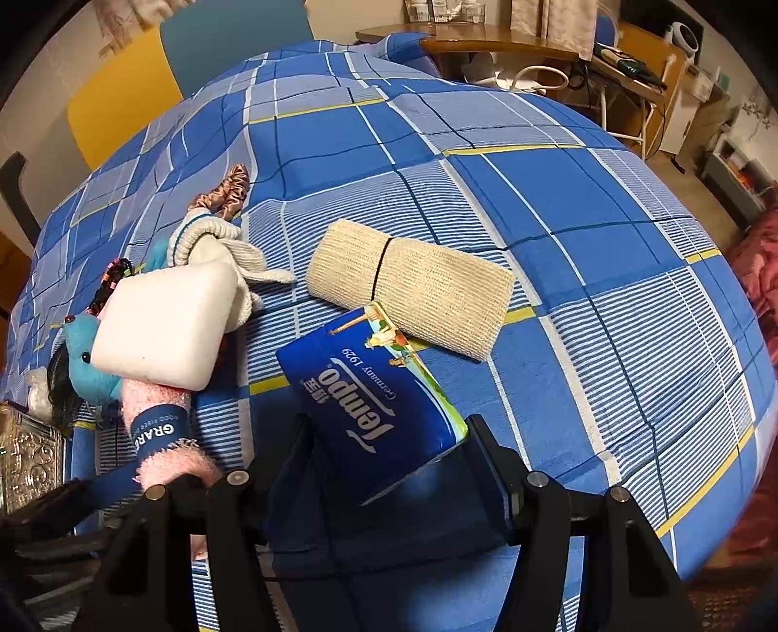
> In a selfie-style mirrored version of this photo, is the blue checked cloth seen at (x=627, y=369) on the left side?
yes
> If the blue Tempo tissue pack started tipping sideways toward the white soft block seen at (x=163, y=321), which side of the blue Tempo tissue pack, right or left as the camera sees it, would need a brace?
left
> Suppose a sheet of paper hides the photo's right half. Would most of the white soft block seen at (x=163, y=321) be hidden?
no
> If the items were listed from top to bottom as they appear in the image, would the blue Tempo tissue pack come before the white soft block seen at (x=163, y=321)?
no
